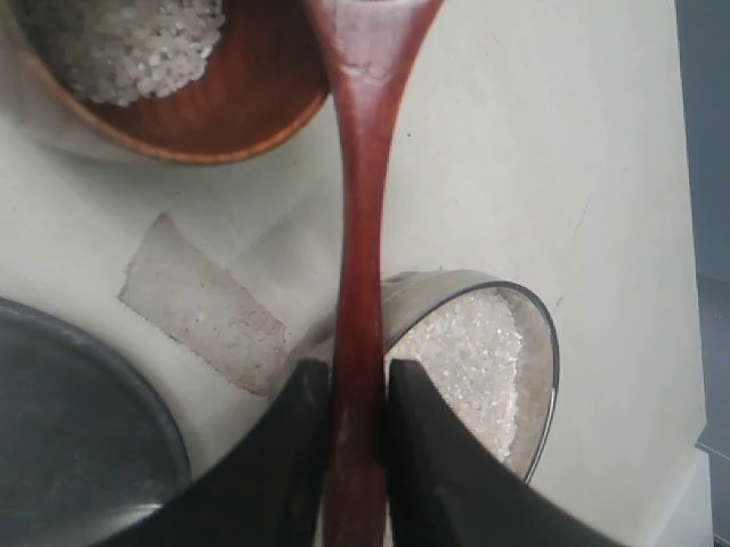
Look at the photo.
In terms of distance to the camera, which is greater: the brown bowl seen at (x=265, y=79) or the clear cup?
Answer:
The clear cup.
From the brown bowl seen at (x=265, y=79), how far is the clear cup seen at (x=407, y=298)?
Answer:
3.4 inches.
